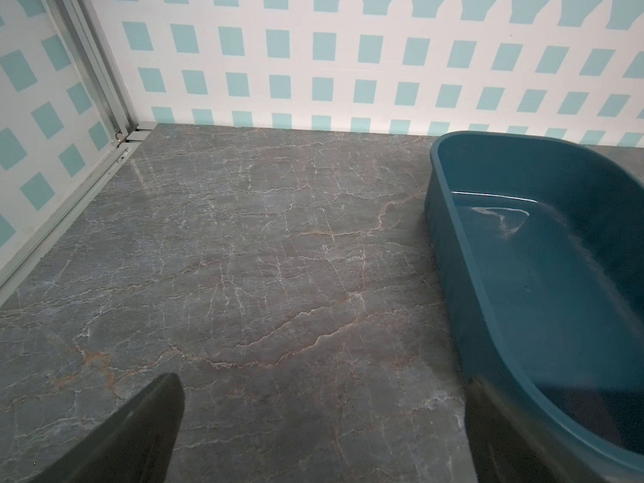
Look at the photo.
From the lens, the point at x=593, y=213 is about 260mm away.
Judging by eye, the point at x=184, y=275 is 235mm from the camera.
The actual distance between the point at x=408, y=217 and the point at x=349, y=19 is close to 247mm.
The distance between the lens and the point at x=313, y=330 is 208mm.
The point at x=408, y=217 appears at a camera distance of 286mm.
